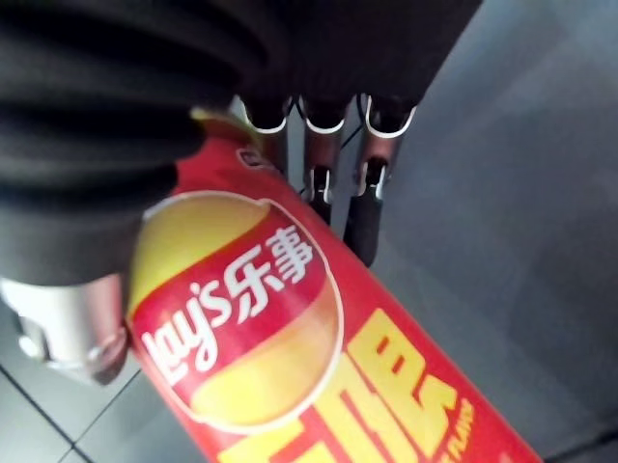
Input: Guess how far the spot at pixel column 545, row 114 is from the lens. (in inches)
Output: That's 5.3in.
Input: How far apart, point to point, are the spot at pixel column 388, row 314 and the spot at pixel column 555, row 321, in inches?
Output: Just about 5.1in.
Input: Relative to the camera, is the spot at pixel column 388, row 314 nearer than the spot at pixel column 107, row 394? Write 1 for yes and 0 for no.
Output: 1
